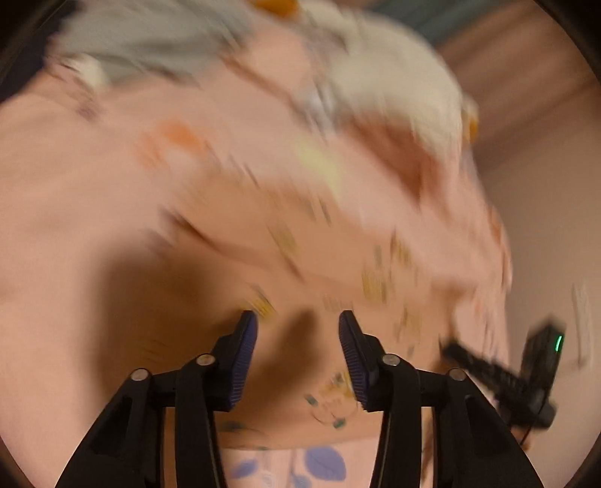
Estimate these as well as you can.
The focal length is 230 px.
What's the as-the-crow-flies distance from point (337, 80) to the point at (262, 210)? Answer: 24.6 cm.
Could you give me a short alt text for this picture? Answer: Open robot gripper above peach printed fabric
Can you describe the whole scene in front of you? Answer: My two dark gripper fingers are open above a peach printed piece of fabric lying on a pale pink surface. Grey and whitish soft items are at the far end, and a dark device with a small green light is off to the right. The picture is rather blurry.
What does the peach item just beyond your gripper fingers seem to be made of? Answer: It seems to be made of soft fabric.
Depth comparison between the point at (262, 210) and point (337, 80): which is farther? Answer: Point (337, 80).
Which is nearest the camera out of point (261, 109) and point (432, 173)? Answer: Point (261, 109).
Say which is more distant from the camera: point (278, 64) or point (232, 262). Answer: Point (278, 64).
